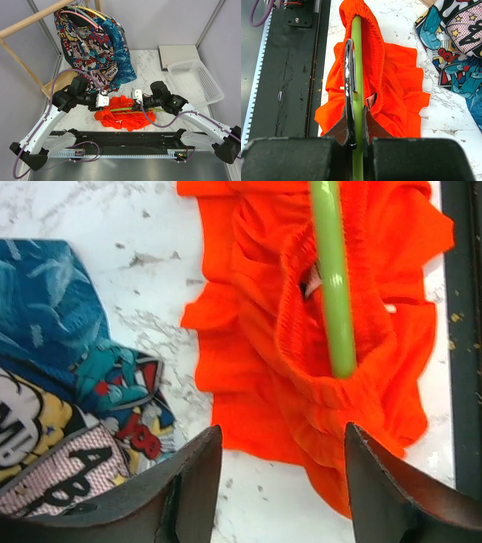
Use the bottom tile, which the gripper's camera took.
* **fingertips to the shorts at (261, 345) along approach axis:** 6.0 inches
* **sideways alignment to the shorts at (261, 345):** Left by 0.7 inches
